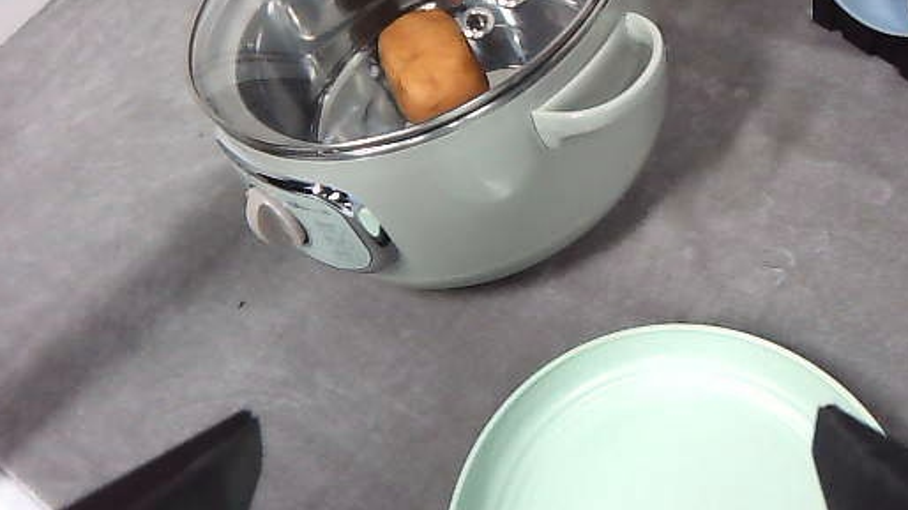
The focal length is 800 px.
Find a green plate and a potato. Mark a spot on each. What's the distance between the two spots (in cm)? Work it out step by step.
Green plate: at (665, 509), depth ≈ 35.9 cm
Potato: at (431, 62), depth ≈ 43.6 cm
Offset in the image plane ≈ 24.6 cm
Depth offset = 43.6 - 35.9 = 7.7 cm
Distance = √(offset in the image plane² + depth offset²) = √(24.6² + 7.7²) = 25.8 cm
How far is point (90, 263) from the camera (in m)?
0.569
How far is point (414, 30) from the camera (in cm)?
45.0
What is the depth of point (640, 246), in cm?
44.7
